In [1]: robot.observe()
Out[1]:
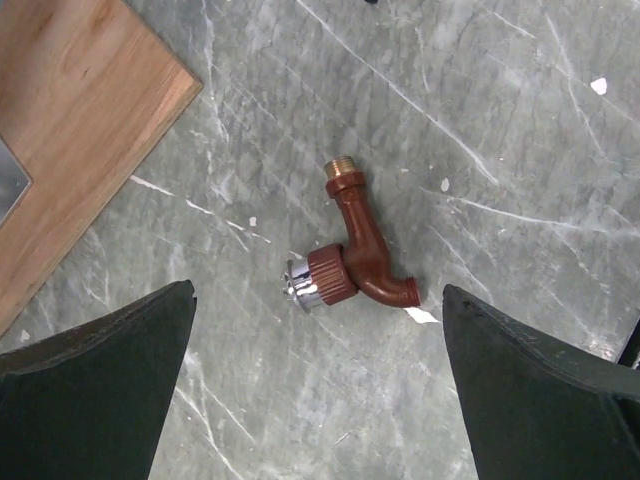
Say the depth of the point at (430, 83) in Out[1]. 28.7 cm
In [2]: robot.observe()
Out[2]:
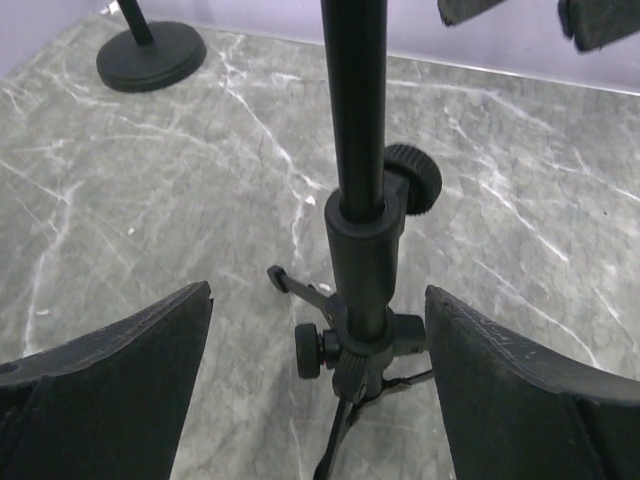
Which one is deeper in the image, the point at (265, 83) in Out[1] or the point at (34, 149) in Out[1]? the point at (34, 149) in Out[1]
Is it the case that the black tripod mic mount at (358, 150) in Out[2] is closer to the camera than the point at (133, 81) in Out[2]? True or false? true
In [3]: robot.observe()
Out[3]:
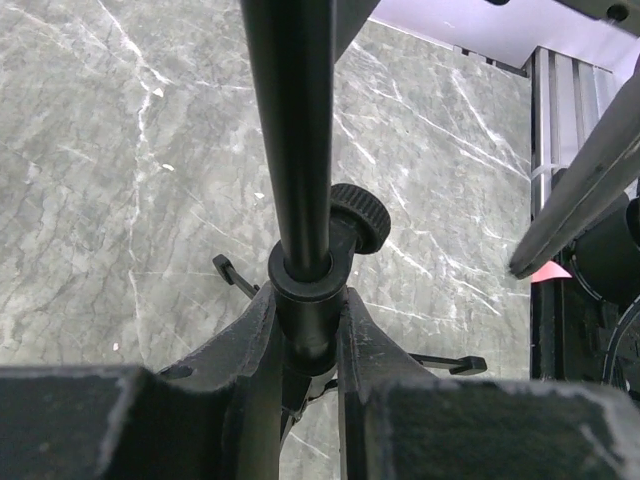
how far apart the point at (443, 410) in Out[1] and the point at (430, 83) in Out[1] 21.6 cm
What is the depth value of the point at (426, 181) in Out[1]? 28.6 cm
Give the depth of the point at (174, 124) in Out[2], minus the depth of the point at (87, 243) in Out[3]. 12.2 cm
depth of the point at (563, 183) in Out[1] 25.8 cm
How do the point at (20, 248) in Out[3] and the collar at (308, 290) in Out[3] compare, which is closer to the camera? the collar at (308, 290) in Out[3]
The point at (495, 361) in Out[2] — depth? 8.3 cm
